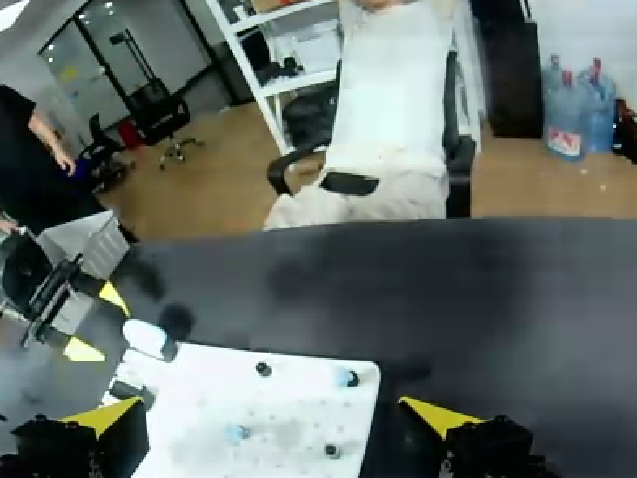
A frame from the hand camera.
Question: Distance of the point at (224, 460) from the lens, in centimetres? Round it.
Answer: 23 cm.

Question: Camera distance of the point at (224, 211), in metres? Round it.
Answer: 2.02 m.

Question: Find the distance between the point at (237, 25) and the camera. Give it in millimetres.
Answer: 1506 mm.

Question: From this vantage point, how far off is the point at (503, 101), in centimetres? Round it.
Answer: 166 cm.

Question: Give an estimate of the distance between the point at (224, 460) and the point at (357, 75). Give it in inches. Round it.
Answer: 39 in.

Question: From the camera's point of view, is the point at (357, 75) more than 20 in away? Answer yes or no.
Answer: Yes.

